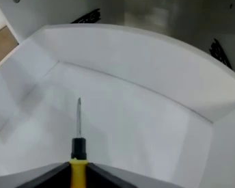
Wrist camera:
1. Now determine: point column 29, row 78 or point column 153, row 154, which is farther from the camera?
point column 29, row 78
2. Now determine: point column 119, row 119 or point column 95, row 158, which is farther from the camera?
point column 119, row 119
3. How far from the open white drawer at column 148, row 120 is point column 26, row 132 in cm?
approximately 18.7 centimeters
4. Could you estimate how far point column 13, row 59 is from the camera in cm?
approximately 11.0 centimeters
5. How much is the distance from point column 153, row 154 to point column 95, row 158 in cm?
approximately 7.3 centimeters
